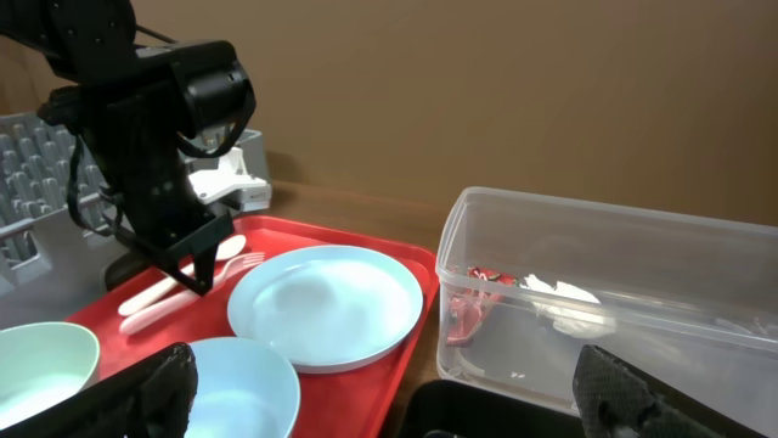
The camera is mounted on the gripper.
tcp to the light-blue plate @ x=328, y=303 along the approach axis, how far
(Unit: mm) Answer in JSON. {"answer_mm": 253}
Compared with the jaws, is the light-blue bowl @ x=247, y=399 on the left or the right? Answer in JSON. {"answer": "left"}
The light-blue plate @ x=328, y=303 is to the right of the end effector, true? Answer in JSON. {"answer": false}
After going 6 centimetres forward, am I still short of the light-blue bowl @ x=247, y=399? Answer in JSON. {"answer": true}
